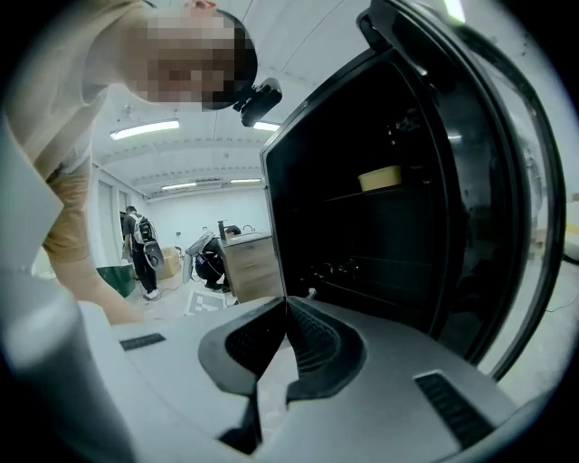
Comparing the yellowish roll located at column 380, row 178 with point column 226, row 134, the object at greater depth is point column 226, row 134.
